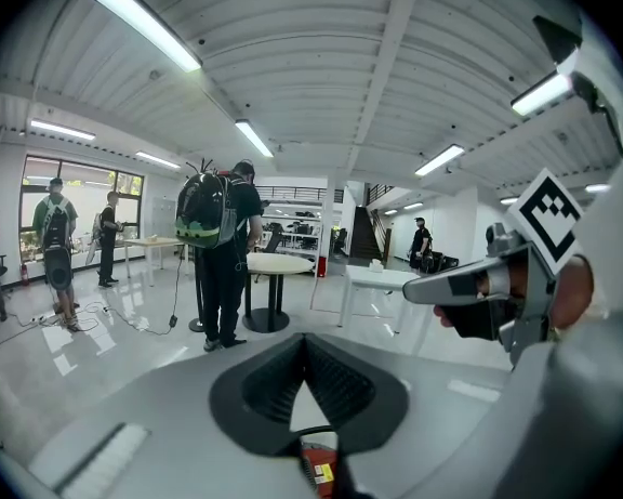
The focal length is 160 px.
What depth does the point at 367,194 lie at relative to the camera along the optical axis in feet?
19.702

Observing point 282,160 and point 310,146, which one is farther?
point 282,160

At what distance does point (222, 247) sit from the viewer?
979mm

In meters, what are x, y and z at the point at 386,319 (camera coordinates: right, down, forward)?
(1.021, 0.938, 1.992)

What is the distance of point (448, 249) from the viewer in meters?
3.940

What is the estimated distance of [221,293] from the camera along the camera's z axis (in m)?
1.044

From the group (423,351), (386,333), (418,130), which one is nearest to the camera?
(423,351)

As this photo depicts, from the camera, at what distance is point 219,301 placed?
1.111 metres

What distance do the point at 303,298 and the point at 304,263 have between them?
1048 mm

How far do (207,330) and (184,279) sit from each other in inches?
85.63

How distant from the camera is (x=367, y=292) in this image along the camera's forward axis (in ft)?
9.956

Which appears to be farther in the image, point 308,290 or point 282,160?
point 282,160

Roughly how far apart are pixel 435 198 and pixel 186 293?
6.979m

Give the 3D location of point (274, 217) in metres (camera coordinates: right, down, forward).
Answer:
(-0.896, -0.790, 3.861)

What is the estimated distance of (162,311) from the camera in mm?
1487

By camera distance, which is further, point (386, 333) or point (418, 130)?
point (418, 130)

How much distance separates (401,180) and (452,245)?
228.4 cm

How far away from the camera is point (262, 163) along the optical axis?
13.100 ft

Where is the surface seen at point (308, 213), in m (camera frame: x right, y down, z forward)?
(-0.062, -0.845, 3.825)

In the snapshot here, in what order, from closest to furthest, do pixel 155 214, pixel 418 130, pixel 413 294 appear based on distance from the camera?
pixel 413 294
pixel 418 130
pixel 155 214

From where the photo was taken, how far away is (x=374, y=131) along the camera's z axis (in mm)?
2274

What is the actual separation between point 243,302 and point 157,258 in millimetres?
3583

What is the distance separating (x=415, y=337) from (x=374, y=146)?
9.542 feet
